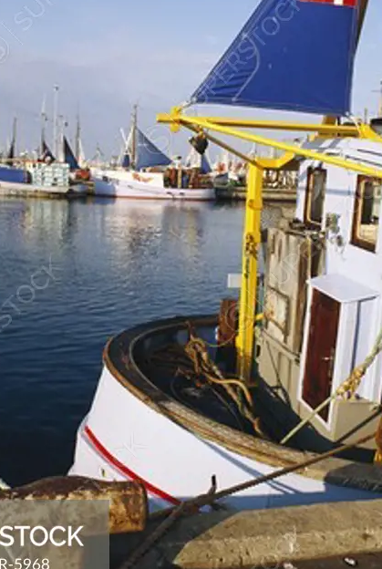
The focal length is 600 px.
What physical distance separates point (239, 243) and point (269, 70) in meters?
40.8

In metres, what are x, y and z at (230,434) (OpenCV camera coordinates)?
(0.47, 1.82, 7.49)

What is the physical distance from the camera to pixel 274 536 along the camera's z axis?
4462 mm

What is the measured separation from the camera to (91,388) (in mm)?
16398

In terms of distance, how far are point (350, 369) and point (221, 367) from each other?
13.3 feet

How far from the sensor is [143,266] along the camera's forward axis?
3617 cm

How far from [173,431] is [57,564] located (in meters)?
4.43

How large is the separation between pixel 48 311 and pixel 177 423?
678 inches

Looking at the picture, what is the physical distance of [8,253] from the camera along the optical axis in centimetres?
3883

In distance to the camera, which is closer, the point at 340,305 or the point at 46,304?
the point at 340,305

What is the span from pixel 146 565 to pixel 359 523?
1.64 meters

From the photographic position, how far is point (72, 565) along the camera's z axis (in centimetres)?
352

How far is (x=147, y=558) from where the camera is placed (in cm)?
427

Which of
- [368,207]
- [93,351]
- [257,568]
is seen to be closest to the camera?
[257,568]

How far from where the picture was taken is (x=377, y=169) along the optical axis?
727cm

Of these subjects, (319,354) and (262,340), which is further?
(262,340)

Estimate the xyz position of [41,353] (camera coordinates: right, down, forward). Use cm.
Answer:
(-476, 218, 1902)

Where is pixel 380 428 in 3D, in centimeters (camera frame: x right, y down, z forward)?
(219, 166, 726)

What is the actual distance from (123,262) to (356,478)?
3149cm

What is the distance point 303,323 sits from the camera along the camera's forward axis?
9354 millimetres

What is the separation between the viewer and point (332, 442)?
26.9 ft

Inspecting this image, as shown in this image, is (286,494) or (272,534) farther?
(286,494)

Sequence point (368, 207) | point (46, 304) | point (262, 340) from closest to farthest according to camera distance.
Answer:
point (368, 207), point (262, 340), point (46, 304)
